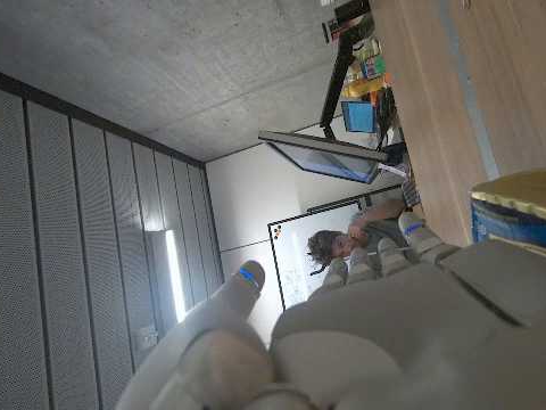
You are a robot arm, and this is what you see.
sensor-to-whiteboard distance: 6.7 ft
